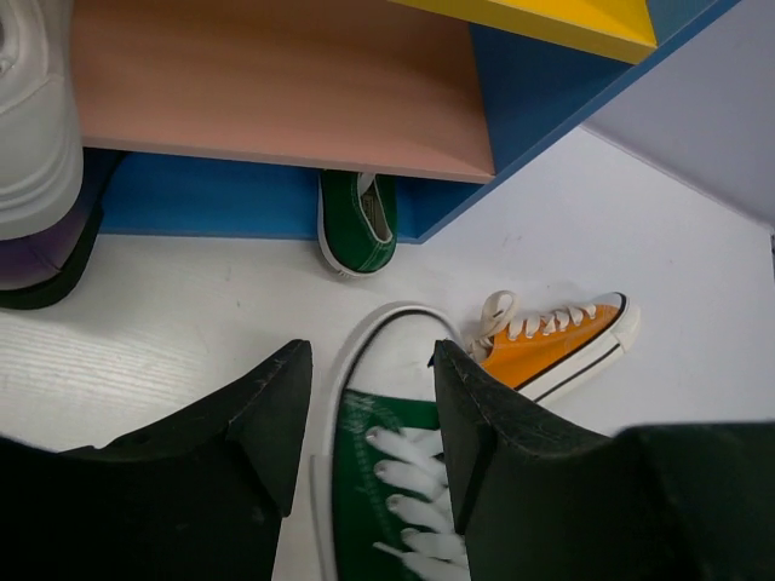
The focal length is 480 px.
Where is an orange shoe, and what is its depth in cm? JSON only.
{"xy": [541, 354], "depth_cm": 40.8}
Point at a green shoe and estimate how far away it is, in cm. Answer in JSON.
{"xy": [356, 202], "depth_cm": 36.5}
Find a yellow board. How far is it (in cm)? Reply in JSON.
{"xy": [612, 29], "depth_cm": 20.9}
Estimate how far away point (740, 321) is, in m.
0.64
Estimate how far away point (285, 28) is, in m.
0.30
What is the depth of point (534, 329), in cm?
42.5
